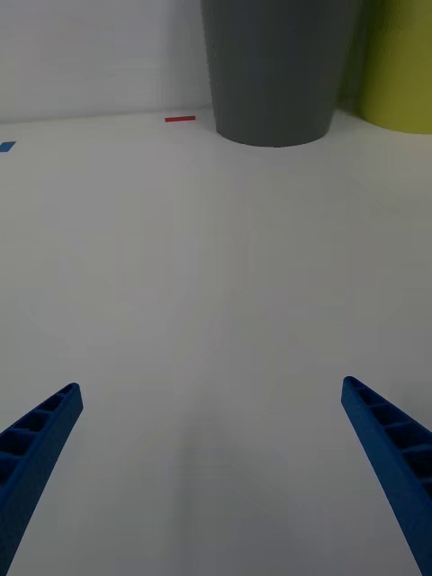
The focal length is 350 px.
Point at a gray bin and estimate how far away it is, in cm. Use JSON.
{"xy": [265, 73], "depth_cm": 39.0}
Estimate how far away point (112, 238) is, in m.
0.315
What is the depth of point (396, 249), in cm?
28.7
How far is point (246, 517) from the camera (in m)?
0.152
